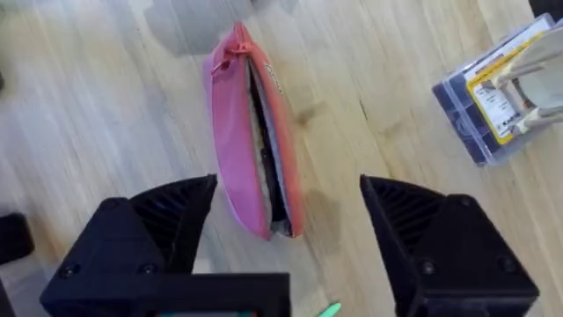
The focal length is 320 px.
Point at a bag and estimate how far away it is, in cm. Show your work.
Position in the image: (255, 150)
Edge pixels: (214, 138), (289, 125)
Apparent span = sqrt((289 - 214)^2 + (138 - 125)^2) = 76 px
True span: about 7.6 cm
Distance from the camera = focal length * true span / apparent span = 320 * 7.6 / 76 = 32.0 cm
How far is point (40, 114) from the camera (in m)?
0.352
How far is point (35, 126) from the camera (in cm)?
35.1
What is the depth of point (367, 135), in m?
0.424
